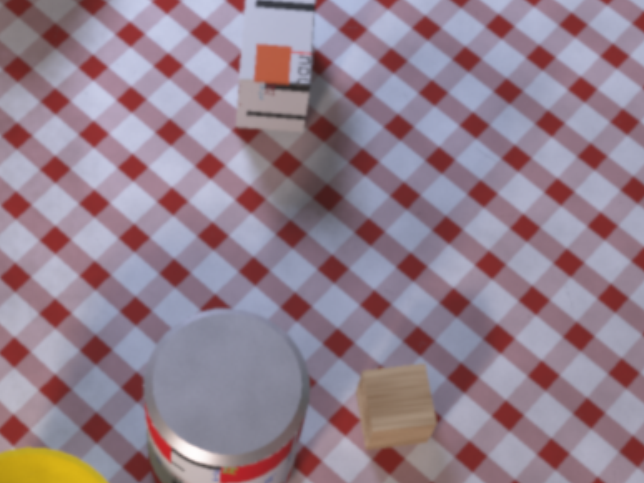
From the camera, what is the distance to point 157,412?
0.659 meters

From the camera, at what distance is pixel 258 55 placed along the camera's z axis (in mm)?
805

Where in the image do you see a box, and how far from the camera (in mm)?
(277, 57), 805 mm

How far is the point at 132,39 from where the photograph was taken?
2.829ft

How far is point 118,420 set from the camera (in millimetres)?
769

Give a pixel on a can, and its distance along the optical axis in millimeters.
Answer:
(223,413), 661 millimeters

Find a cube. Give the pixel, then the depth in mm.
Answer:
(395, 407), 751 mm

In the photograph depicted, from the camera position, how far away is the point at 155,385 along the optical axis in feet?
2.176

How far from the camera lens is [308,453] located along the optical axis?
2.528 ft

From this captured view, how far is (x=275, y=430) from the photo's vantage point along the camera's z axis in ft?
2.164

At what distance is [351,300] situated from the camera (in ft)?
2.650
